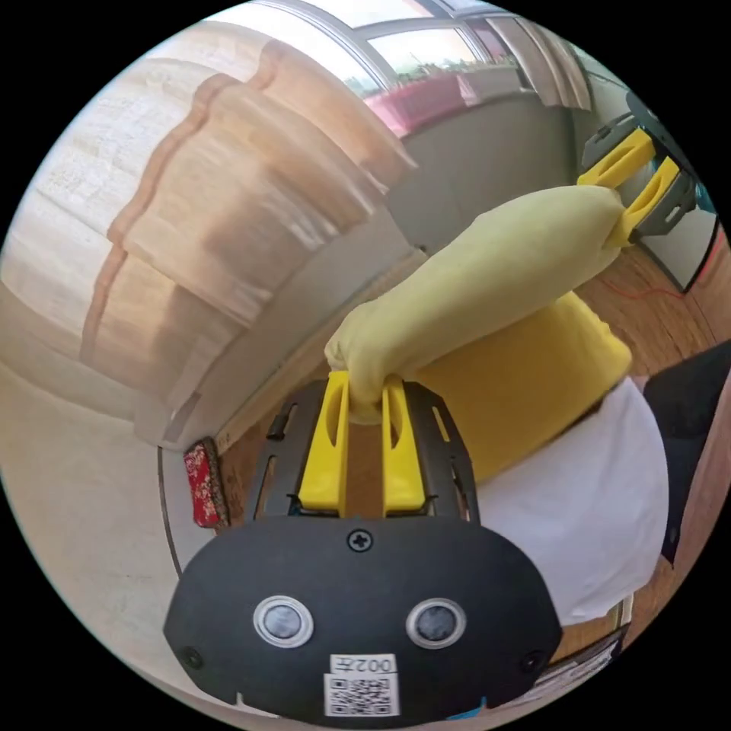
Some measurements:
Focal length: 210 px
I'd like the distance from the camera to the spot at pixel (200, 351). Report lengths in centimeters. Around 71 centimeters.
the spot at pixel (198, 297) further than 20 centimeters from cam
(Y/N) Y.
Tell me whether the spot at pixel (219, 334) is closer to the camera than the spot at pixel (250, 402). (Y/N) Y.
When you look at this picture and think about how far things are from the camera, which would you say is nearer, the spot at pixel (214, 412) or the spot at pixel (372, 285)? The spot at pixel (372, 285).
How far does the camera sit from the spot at pixel (231, 433)? Report lengths in centimeters. Around 110 centimeters.
